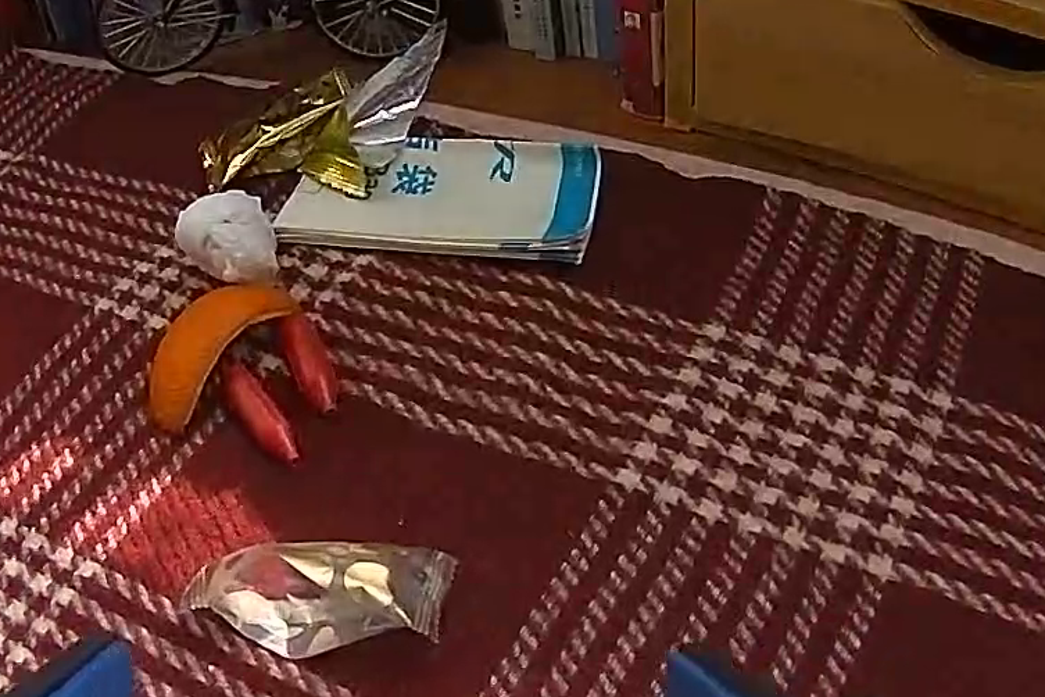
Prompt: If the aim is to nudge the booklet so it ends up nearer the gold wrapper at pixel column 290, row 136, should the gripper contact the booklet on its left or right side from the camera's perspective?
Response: Right.

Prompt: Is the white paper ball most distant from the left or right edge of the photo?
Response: Right.

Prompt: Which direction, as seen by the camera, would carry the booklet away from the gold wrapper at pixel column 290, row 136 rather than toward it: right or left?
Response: Right.

